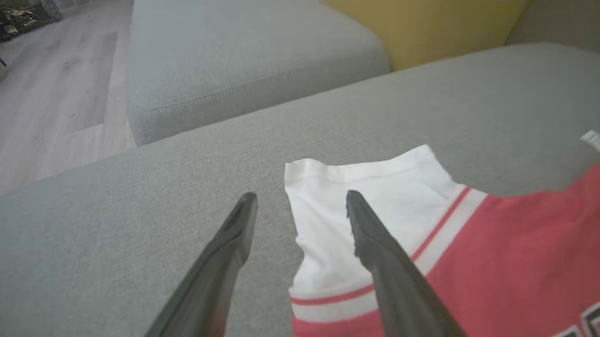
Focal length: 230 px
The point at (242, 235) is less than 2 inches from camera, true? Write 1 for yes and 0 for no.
0
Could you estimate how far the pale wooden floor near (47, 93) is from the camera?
42.8 inches
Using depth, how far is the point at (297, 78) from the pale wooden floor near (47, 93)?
57.4 inches
